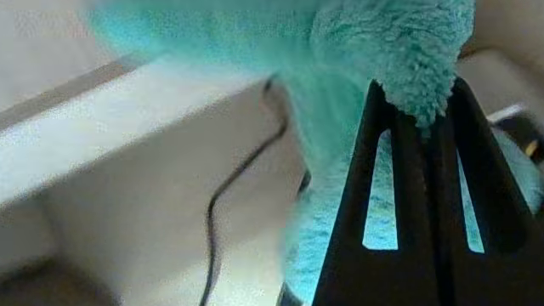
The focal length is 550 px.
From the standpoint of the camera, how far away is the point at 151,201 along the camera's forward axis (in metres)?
1.039

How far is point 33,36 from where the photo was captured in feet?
0.749

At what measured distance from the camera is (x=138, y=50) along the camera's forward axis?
228mm

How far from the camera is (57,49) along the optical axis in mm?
228

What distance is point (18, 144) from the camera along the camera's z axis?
258 mm

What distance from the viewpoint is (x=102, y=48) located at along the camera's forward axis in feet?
0.747

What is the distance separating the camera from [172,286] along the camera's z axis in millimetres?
1033
